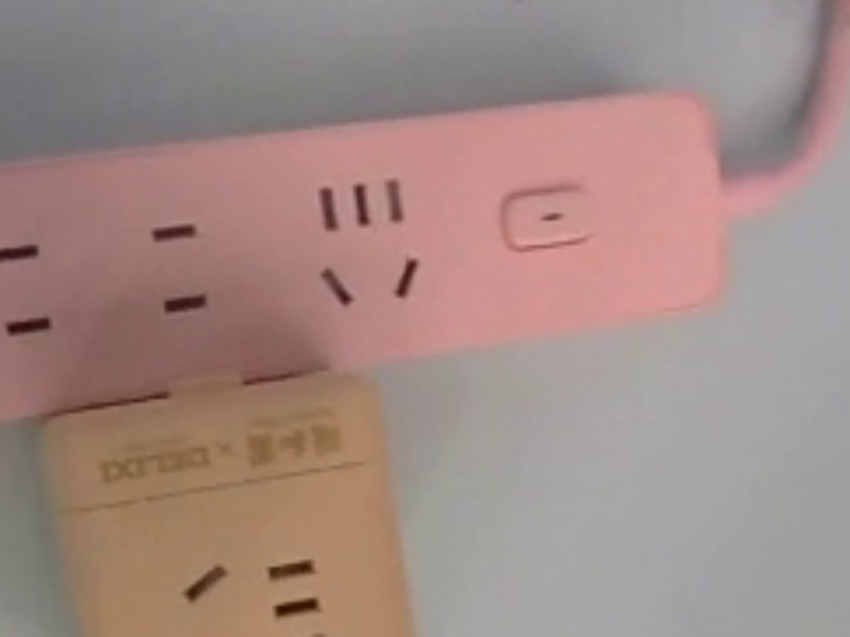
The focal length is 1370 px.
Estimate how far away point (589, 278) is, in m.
0.266
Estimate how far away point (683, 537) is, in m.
0.299
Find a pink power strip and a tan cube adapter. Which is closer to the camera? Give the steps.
Pink power strip: pixel (173, 274), depth ~ 24.8 cm
Tan cube adapter: pixel (236, 565), depth ~ 22.3 cm
Depths: 22.3 < 24.8
Answer: tan cube adapter
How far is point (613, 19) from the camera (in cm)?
28.7
